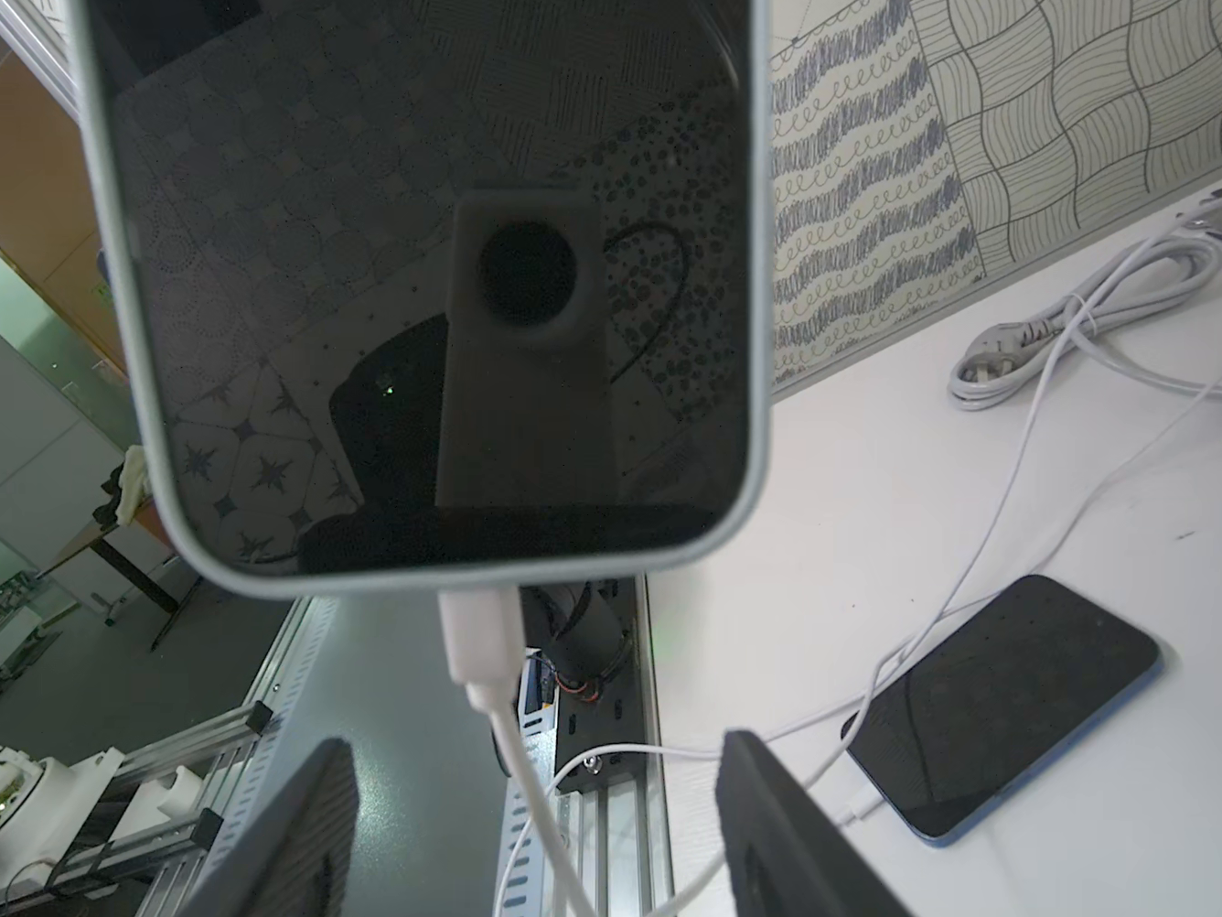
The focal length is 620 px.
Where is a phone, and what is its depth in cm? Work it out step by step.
Pixel: (1044, 663)
Edges: (882, 794), (1106, 611)
Size in the image = sqrt((1106 - 882)**2 + (794 - 611)**2) = 289 px
Actual size ~ 14.7 cm
Distance = focal length * actual size / size in the image = 620 * 14.7 / 289 = 31.5 cm
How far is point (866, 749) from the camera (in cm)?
34.5
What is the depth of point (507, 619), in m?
0.076
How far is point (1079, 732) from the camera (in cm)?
29.7
